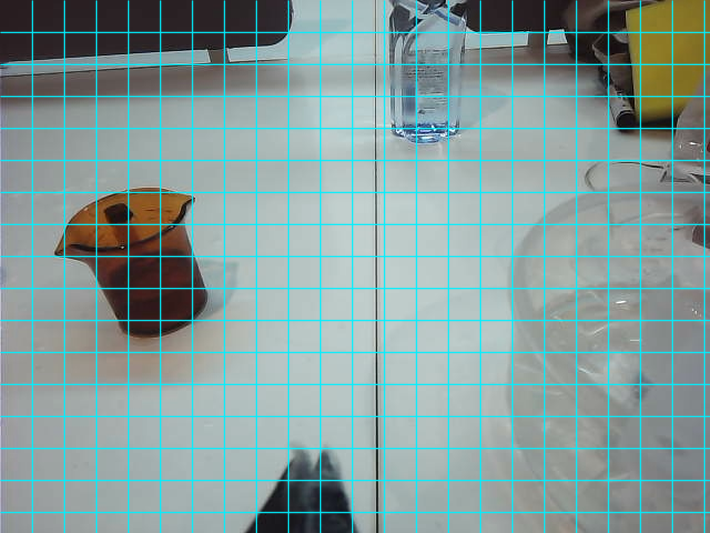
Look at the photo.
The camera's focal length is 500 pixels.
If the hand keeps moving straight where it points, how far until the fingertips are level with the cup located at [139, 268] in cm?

15.0

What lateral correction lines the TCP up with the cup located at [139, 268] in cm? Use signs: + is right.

-10.5

